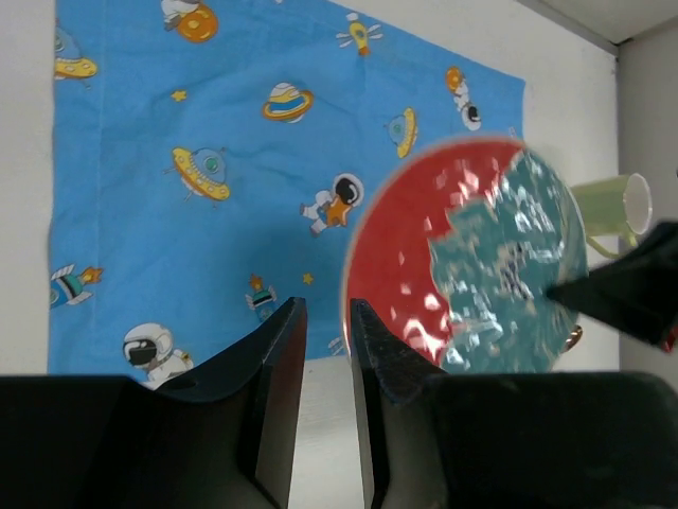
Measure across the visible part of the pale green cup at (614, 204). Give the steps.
Physical span ≈ 8.9 cm
Edge pixels: (607, 179), (626, 241)
Span in pixels = sqrt((626 - 607)^2 + (241 - 179)^2) = 65 px
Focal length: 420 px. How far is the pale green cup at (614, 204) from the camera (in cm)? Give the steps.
Distance = focal length * physical span / span in pixels = 420 * 8.9 / 65 = 57.5 cm
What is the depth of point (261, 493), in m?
0.078
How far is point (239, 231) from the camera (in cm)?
36.3
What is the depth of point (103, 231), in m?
0.305
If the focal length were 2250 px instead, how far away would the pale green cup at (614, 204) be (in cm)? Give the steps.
Distance = focal length * physical span / span in pixels = 2250 * 8.9 / 65 = 308.1 cm
